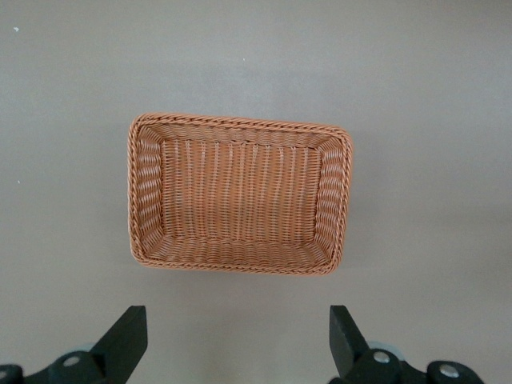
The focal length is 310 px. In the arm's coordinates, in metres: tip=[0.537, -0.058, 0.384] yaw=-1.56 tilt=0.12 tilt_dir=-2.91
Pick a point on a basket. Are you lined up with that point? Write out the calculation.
Basket: at (232, 194)
Going straight down, the gripper lands at: (246, 186)
Offset right in the picture ≈ -0.024 m
Offset up in the picture ≈ -0.012 m
Picture right, in the arm's axes = (cos(yaw), sin(yaw)) = (cos(-1.56), sin(-1.56)) = (0.011, -1.000)
Picture up, in the arm's axes = (-sin(yaw), cos(yaw)) = (1.000, 0.011)
Move = offset right × picture right + offset up × picture up = -0.024 × (0.011, -1.000) + (-0.012) × (1.000, 0.011) = (-0.012, 0.024) m
Target = tip + move = (0.537, -0.058) + (-0.012, 0.024) = (0.525, -0.034) m
Distance to move = √((-0.012)² + 0.024²) = 0.027 m
Lined up (within 0.02 m)? 0.027 ≥ 0.02, so no
